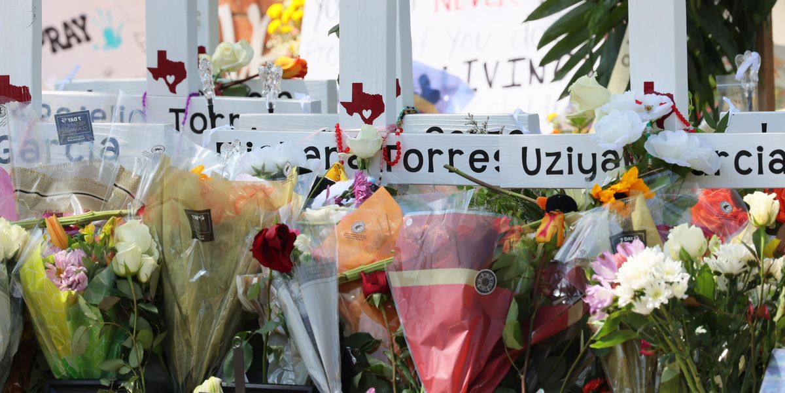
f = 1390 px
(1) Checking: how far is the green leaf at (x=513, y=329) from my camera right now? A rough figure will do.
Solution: about 1.9 metres
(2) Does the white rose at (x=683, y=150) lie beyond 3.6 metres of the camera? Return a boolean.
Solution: false
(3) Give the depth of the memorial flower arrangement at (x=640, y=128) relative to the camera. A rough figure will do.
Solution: about 2.2 metres
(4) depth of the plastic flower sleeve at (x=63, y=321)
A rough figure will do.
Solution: about 2.0 metres
